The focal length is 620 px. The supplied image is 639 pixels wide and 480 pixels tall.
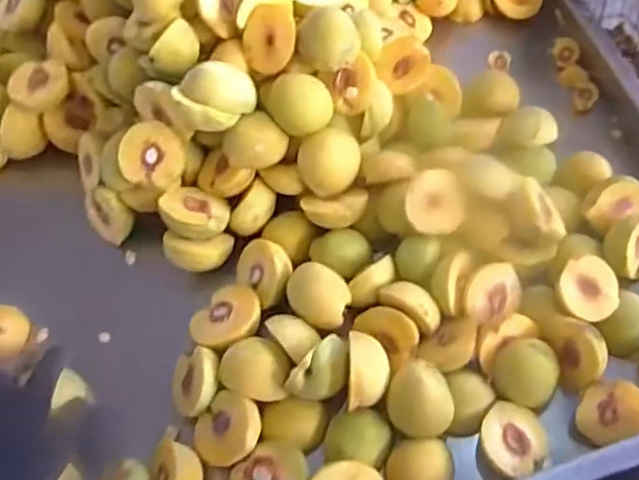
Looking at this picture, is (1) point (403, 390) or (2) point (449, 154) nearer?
(1) point (403, 390)

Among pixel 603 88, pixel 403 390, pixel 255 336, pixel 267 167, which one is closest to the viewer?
pixel 403 390

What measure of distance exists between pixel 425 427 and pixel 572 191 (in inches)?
12.11

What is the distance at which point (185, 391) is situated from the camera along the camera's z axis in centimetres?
59.3

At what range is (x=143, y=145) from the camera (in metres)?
0.657

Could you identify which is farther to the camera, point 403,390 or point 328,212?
point 328,212

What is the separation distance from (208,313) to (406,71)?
0.341 m

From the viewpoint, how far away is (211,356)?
23.11 inches

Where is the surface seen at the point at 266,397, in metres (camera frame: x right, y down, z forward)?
(-0.044, 0.141, 0.567)

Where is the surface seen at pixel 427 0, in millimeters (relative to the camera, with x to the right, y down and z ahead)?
(142, -310, 793)

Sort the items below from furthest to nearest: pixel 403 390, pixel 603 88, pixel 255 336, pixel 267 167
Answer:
pixel 603 88 > pixel 267 167 > pixel 255 336 > pixel 403 390

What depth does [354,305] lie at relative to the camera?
0.591m

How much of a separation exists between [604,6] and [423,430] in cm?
95.4

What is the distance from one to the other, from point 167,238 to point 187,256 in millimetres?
27

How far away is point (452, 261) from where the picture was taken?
1.904 ft

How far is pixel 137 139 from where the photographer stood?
0.655 metres

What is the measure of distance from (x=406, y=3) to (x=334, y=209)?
0.332 m

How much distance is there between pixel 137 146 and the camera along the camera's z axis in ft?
2.157

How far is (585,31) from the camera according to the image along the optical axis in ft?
2.386

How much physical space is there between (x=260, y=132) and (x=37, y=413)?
0.320 m

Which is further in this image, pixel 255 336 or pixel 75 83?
pixel 75 83

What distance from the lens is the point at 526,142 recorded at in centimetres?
65.8

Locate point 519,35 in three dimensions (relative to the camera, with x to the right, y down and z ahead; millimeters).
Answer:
(292, -298, 864)
